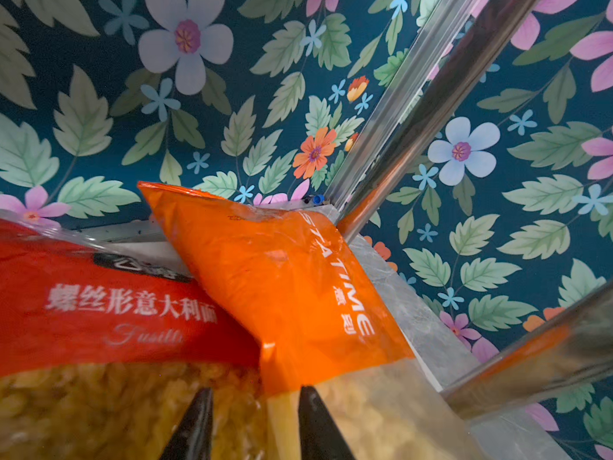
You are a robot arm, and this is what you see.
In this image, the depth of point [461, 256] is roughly 50.8 cm.
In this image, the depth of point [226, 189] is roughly 40.0 cm.
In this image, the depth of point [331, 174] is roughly 55.9 cm.
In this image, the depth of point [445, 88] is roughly 23.1 cm.
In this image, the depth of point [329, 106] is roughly 42.5 cm.
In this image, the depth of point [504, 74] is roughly 43.5 cm.
